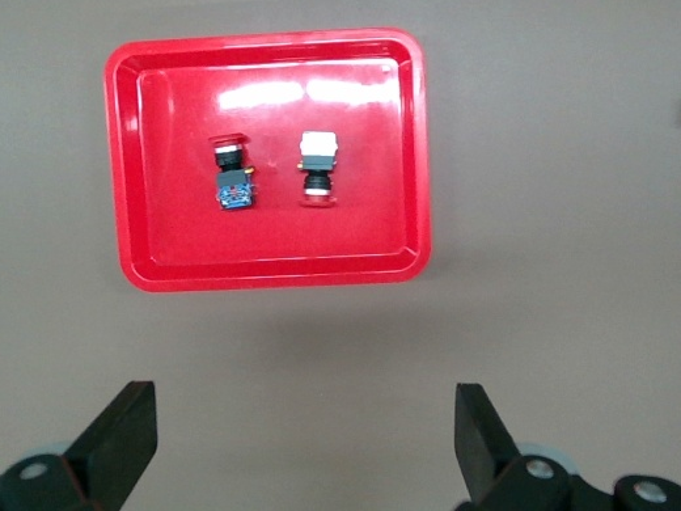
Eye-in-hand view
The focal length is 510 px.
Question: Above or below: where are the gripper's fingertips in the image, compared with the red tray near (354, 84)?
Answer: below

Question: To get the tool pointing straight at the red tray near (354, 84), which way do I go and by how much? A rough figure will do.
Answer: 1 in to the right / 6 in up

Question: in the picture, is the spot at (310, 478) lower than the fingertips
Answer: yes

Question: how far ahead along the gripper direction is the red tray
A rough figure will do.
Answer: 16 in

